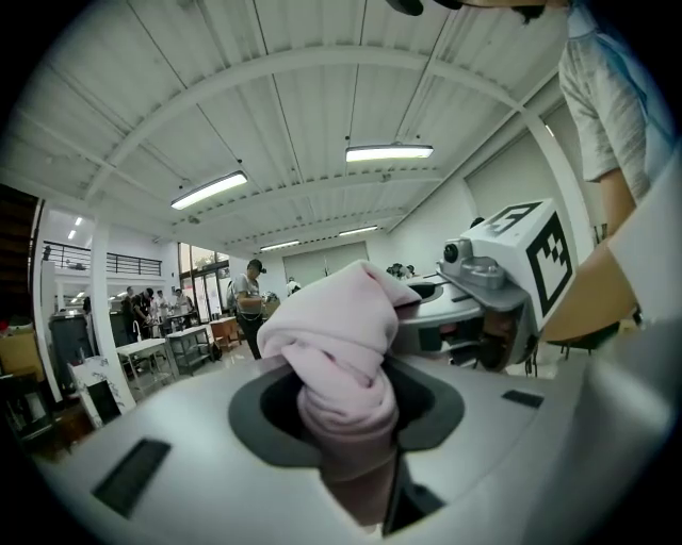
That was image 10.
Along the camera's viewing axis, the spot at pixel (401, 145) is 1.59 m out.
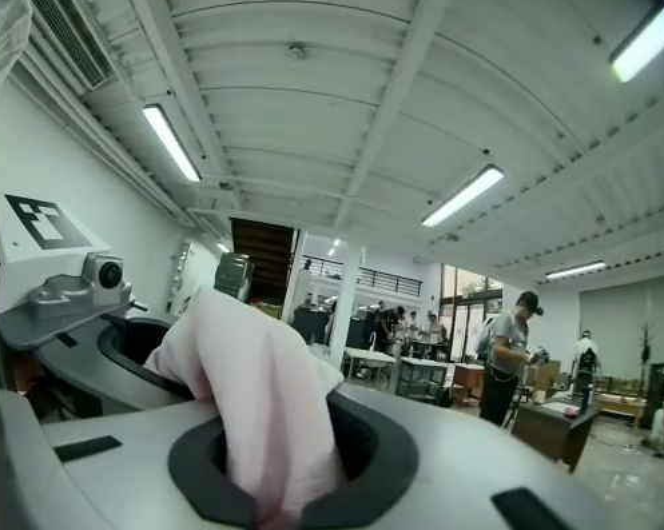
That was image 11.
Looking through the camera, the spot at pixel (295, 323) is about 3.22 m away.
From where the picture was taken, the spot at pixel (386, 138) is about 1.79 m away.
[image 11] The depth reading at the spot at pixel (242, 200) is 3.15 m.
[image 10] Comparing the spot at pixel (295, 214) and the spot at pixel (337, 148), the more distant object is the spot at pixel (295, 214).
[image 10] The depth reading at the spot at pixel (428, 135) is 1.72 m.
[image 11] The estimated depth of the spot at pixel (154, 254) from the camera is 2.97 m.
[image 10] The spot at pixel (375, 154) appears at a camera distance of 1.68 m.
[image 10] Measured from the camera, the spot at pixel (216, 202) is 2.27 m away.
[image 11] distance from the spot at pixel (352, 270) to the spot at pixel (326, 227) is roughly 0.83 m
